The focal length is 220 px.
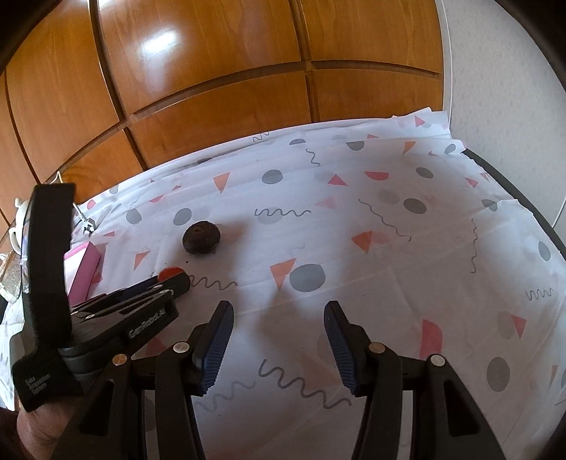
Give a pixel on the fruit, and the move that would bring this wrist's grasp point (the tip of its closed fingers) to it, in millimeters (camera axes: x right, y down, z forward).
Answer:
[171, 273], offset (-103, -11, 59)

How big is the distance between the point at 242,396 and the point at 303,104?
0.46 m

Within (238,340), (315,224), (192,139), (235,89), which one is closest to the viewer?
(238,340)

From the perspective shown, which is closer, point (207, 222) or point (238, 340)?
point (238, 340)

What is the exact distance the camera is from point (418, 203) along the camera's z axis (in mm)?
224

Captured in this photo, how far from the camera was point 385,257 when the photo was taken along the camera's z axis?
0.598 feet

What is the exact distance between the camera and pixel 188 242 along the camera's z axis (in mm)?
222

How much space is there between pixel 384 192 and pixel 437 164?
159mm

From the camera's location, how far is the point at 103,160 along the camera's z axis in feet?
1.15

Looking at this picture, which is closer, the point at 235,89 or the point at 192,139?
the point at 235,89

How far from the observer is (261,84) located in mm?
327

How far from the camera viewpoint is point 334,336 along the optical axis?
9.7cm

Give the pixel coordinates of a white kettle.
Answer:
(17, 230)

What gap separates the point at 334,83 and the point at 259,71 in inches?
6.01

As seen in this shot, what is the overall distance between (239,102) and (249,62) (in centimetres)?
8.7

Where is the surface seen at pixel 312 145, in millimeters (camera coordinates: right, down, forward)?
(61, -179, 353)

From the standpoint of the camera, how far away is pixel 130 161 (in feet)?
1.23

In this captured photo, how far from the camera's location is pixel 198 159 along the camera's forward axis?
38.7cm

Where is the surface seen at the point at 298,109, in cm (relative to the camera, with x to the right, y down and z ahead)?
(4.0, -27.6, 37.3)
